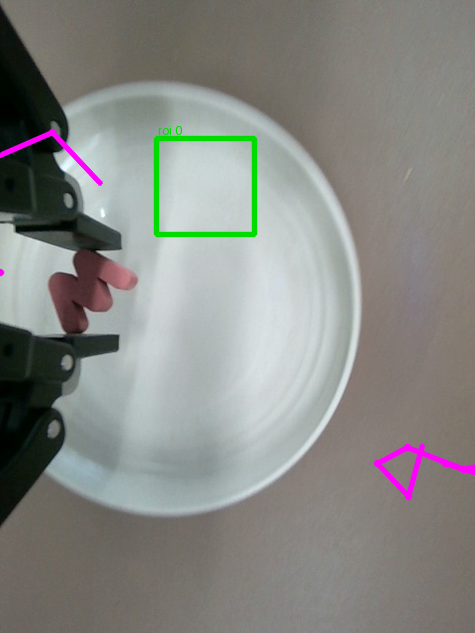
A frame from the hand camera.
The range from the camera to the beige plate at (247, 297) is 0.187 m.
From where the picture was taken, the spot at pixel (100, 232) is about 0.140 m away.
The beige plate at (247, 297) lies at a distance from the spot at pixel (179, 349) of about 0.044 m.
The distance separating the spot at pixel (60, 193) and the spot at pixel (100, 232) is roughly 0.028 m.
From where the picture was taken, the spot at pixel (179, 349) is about 0.196 m away.
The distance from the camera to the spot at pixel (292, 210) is 0.174 m.
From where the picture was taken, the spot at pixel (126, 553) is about 0.217 m away.
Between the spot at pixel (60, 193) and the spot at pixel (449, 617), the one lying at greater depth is the spot at pixel (449, 617).
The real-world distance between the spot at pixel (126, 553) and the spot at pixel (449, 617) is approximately 0.169 m.
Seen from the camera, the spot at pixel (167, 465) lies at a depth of 0.194 m.
